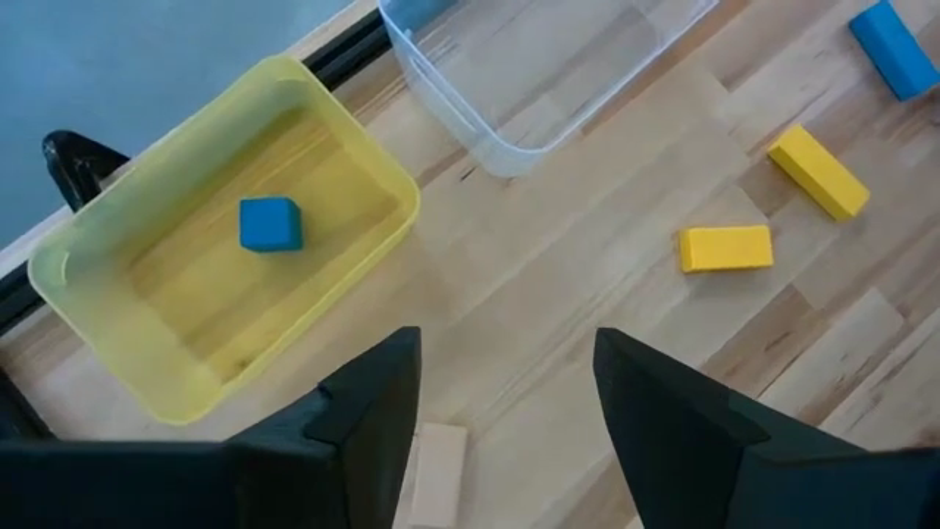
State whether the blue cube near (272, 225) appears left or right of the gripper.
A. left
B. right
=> A.
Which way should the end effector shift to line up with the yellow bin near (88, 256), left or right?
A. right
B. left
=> B.
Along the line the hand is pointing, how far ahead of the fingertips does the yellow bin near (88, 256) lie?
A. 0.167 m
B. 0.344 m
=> A.
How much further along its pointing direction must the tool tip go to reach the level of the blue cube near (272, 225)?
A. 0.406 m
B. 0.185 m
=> B.
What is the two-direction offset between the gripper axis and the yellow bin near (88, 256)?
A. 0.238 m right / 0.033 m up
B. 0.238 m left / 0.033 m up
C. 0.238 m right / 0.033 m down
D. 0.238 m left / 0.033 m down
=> D.
